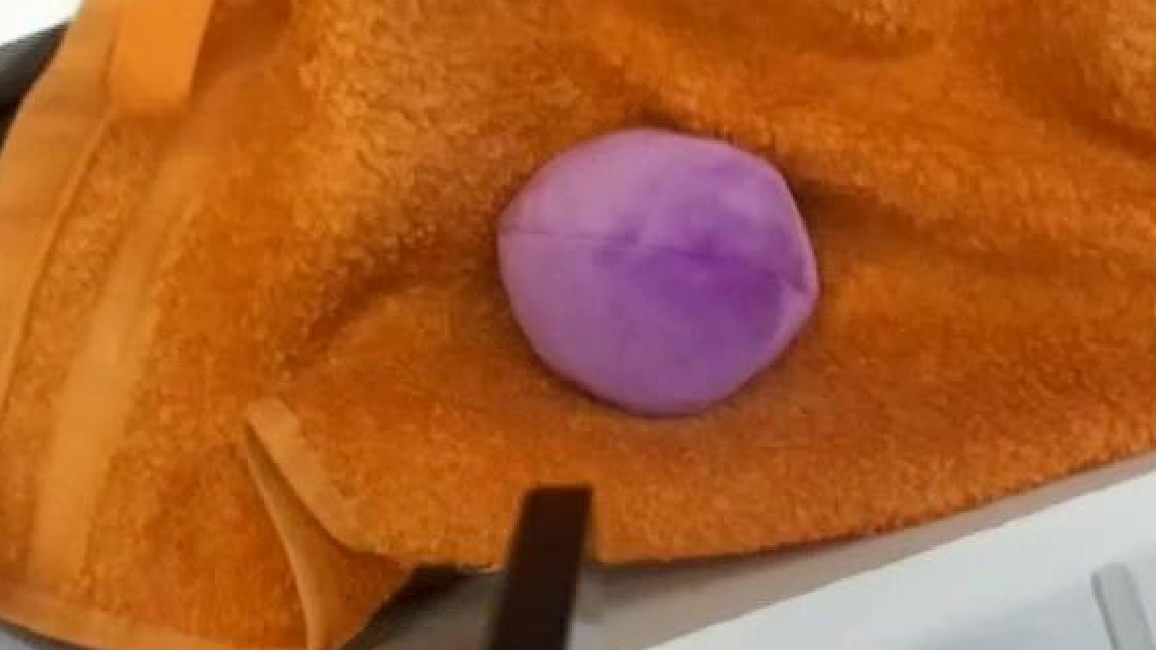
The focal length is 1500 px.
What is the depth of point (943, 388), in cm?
30.2
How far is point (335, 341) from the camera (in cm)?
31.7
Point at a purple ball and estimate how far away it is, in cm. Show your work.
Position in the image: (658, 271)
Endpoints: (524, 335), (792, 201)
Apparent size = √((792 - 524)² + (335 - 201)²) = 300 px
True size ≈ 6.1 cm
Distance = focal length × true size / apparent size = 1500 × 6.1 / 300 = 30.5 cm
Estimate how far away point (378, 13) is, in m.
0.285
